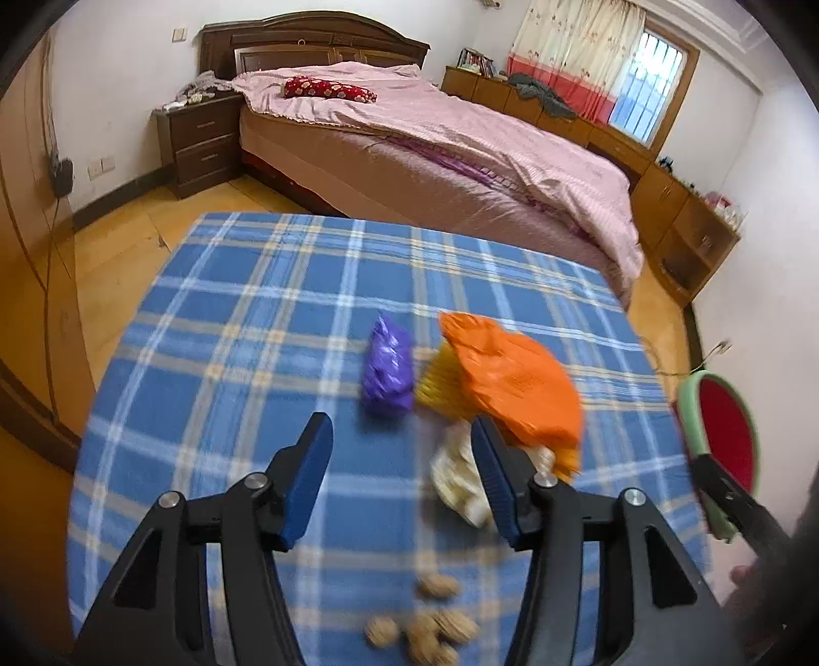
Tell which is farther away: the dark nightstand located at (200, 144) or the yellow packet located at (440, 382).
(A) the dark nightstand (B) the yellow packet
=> A
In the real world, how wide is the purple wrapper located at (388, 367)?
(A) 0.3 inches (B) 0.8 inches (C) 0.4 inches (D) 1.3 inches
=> D
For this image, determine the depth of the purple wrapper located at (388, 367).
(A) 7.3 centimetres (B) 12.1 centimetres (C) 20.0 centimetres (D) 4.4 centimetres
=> C
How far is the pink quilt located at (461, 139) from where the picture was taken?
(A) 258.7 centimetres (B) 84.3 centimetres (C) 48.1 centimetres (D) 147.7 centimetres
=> B
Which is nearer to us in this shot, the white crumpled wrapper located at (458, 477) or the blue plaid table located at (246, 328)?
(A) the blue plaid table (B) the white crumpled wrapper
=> B
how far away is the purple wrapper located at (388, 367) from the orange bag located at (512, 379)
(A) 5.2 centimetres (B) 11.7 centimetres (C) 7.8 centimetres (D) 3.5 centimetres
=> C
